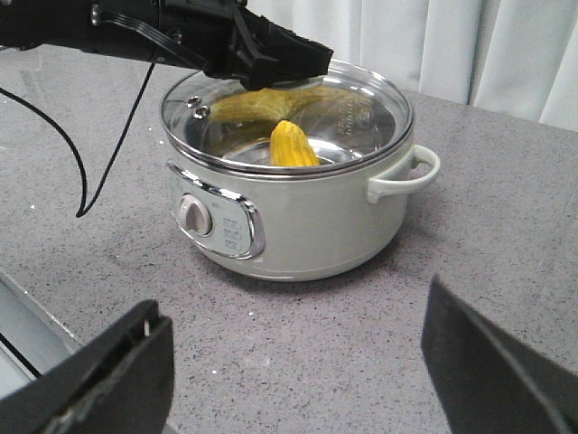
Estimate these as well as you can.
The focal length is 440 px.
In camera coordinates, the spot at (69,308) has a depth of 42 centimeters.
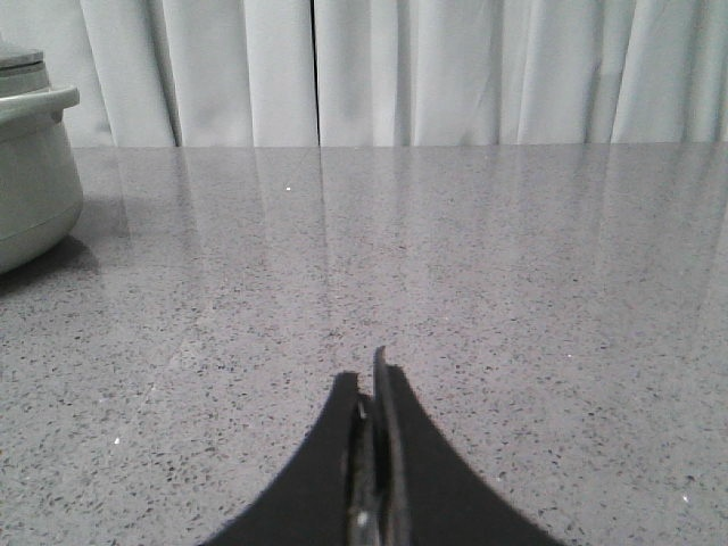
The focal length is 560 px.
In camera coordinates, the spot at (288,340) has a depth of 31 centimeters.
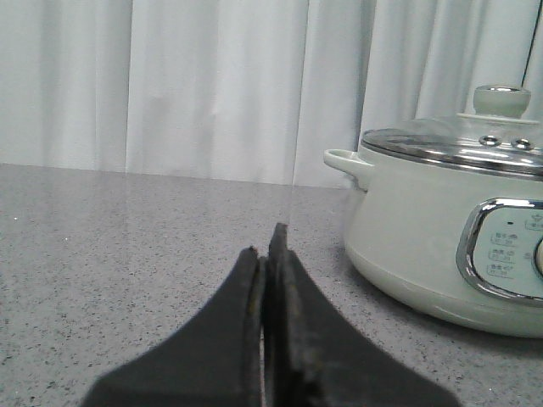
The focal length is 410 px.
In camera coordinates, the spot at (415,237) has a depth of 33 centimeters.
